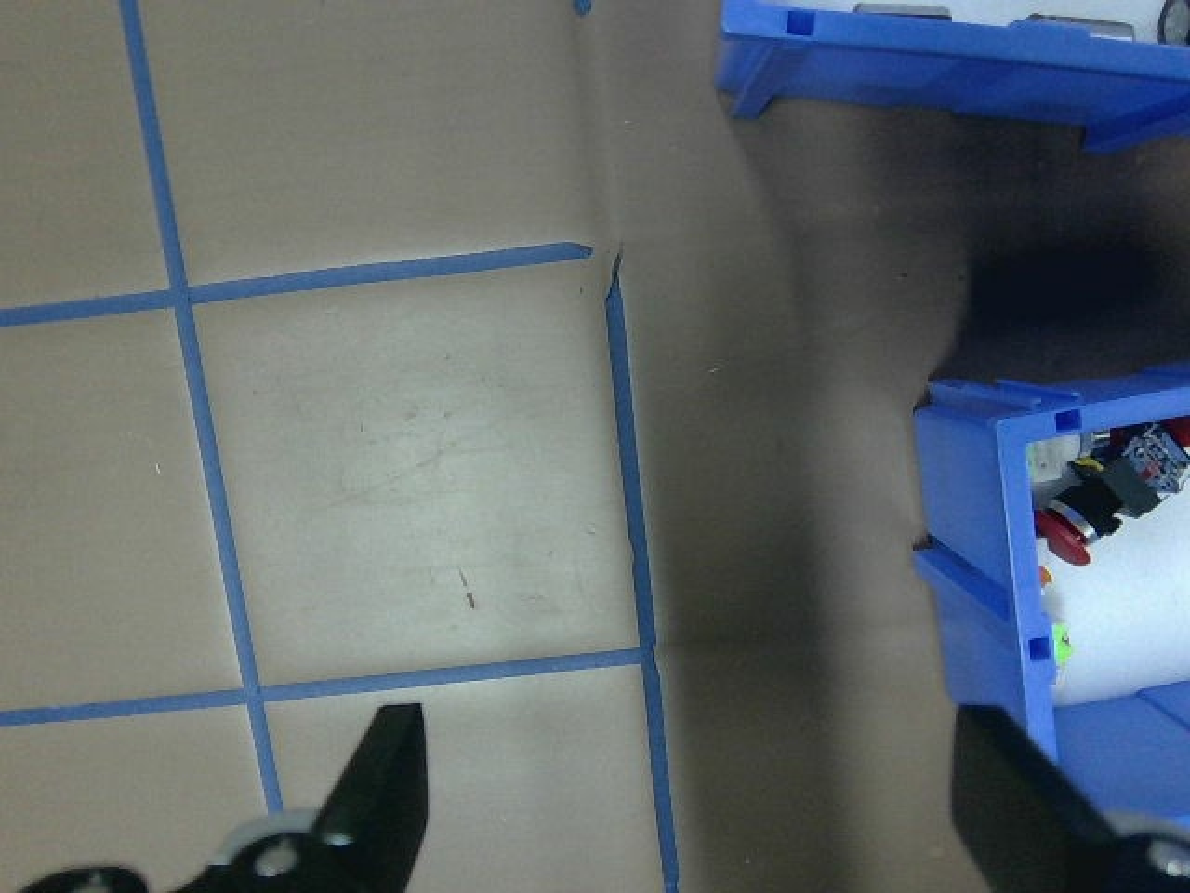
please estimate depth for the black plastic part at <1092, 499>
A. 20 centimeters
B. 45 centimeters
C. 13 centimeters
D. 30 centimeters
B.
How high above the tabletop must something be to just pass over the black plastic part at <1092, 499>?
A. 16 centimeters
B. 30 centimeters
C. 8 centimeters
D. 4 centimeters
D.
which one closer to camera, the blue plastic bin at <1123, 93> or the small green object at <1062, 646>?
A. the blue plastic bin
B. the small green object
A.
